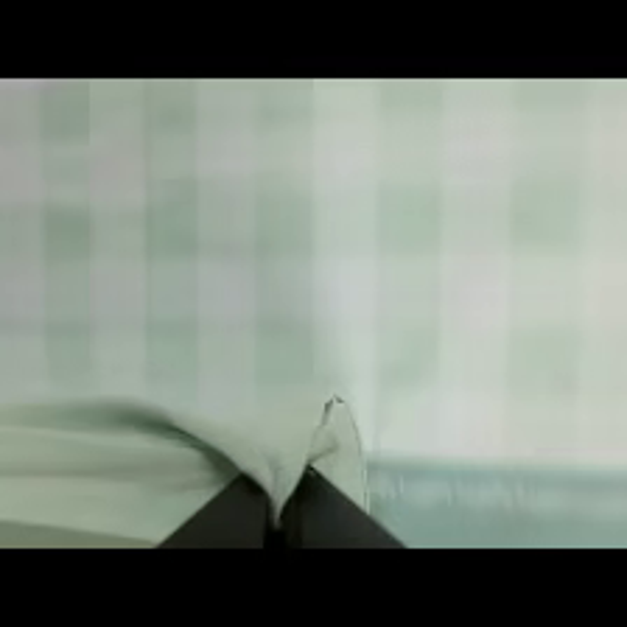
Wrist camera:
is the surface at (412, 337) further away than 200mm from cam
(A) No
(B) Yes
B
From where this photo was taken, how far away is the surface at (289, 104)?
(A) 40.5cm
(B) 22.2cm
A
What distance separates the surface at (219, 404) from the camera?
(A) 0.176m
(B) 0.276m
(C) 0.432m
C
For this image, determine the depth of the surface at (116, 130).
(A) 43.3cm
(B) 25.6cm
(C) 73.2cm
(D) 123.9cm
A
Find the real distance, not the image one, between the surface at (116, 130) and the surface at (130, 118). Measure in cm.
1.2cm
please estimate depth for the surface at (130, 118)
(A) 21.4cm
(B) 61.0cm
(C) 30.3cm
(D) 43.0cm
D
